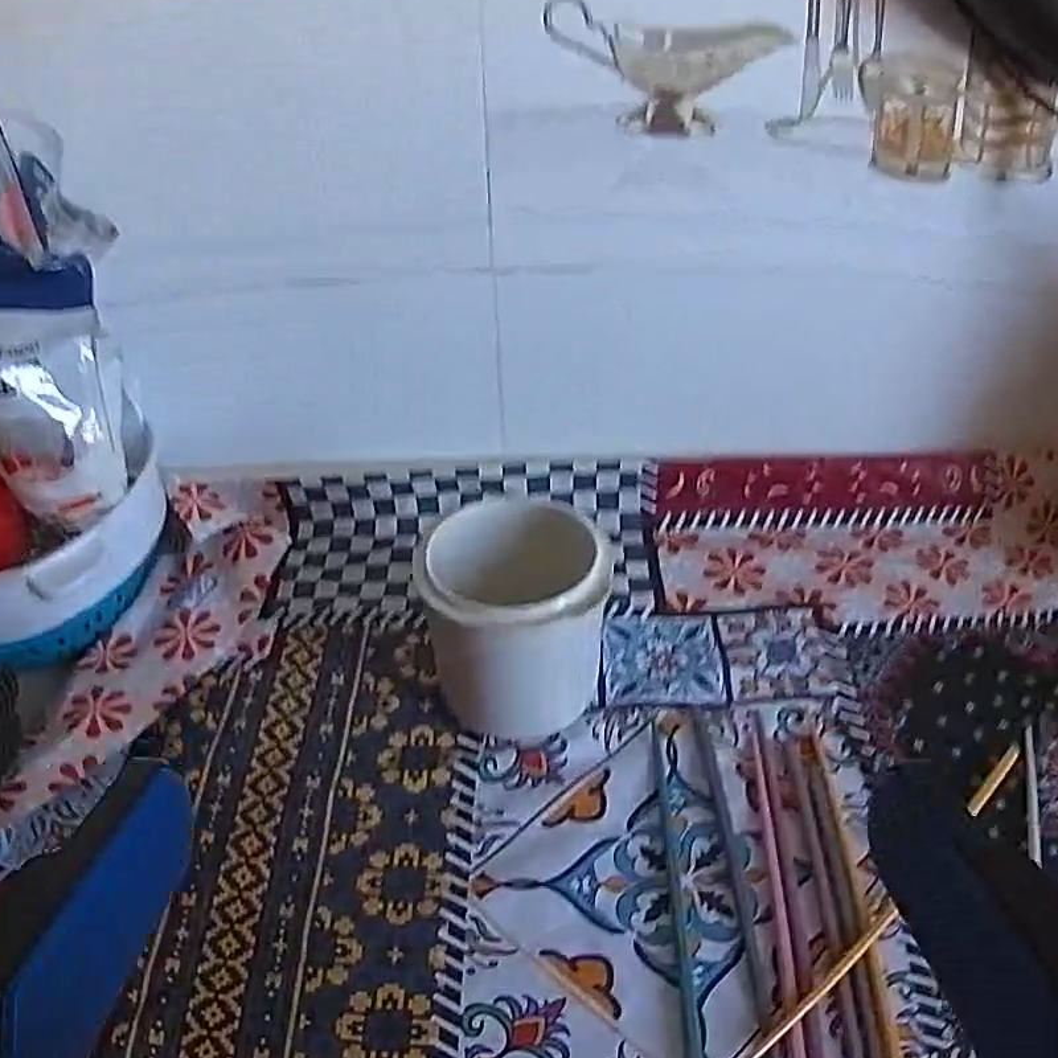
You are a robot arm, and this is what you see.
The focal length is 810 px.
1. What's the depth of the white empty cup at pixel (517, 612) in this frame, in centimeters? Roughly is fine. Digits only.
36
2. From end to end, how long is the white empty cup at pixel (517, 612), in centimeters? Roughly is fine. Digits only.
12
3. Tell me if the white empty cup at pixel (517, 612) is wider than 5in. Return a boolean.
False
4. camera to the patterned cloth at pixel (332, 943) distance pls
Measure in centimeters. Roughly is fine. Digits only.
32
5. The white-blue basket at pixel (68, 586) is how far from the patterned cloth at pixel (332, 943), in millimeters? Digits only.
232
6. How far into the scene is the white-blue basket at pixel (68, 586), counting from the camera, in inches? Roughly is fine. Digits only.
15
